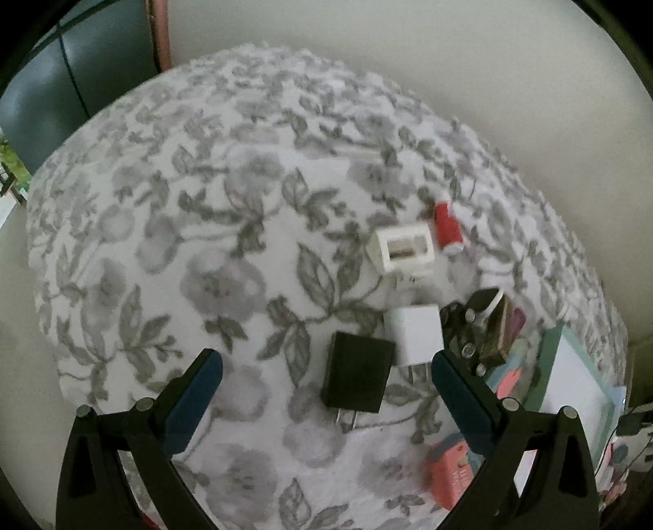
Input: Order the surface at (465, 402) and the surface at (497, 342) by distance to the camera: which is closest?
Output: the surface at (465, 402)
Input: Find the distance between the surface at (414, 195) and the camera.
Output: 9.9 in
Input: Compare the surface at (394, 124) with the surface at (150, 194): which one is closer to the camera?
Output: the surface at (150, 194)
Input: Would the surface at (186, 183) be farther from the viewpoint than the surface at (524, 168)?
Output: no
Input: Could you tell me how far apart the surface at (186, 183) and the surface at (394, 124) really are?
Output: 11.4 in
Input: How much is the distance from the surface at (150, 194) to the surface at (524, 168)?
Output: 24.0 in
